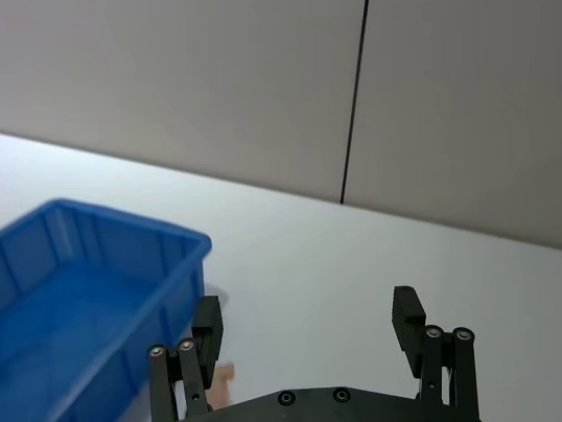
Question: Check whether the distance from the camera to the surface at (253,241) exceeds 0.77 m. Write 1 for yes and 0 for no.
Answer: 0

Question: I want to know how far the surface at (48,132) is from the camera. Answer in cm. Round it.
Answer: Around 67 cm

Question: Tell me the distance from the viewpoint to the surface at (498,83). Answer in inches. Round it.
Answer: Around 17 in

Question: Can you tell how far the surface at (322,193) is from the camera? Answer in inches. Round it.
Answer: Around 22 in

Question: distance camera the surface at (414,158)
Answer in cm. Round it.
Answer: Around 50 cm

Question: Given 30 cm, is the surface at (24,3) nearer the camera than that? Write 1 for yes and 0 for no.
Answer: 0

